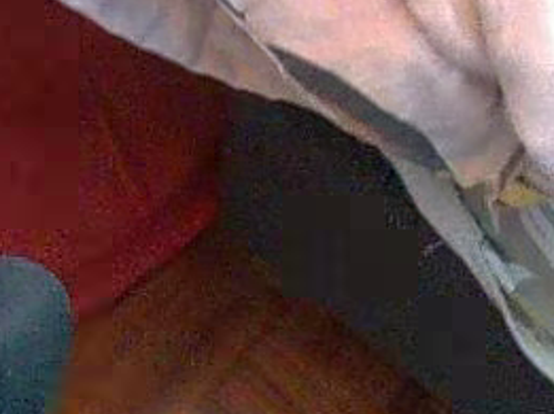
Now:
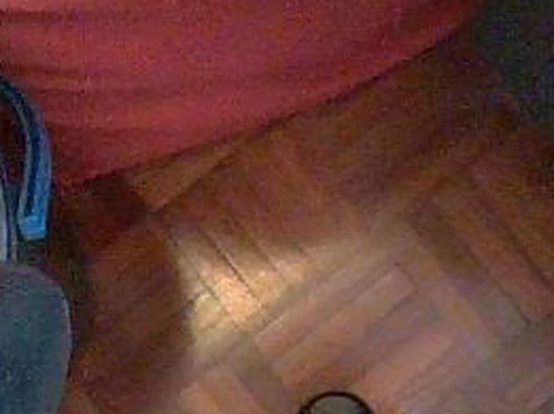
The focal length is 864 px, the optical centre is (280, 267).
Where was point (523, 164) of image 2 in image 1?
[304, 344]
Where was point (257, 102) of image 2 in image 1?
hidden
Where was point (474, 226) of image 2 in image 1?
out of view
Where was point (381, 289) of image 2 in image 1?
out of view
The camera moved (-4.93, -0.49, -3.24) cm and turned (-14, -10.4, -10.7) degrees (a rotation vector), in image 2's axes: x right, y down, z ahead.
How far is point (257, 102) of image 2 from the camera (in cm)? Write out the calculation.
Match in image 1: hidden, so can't triangulate
Depth ≈ 58.8 cm
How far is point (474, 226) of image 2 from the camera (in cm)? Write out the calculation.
Match in image 1: out of view, so can't triangulate
Depth ≈ 65.3 cm
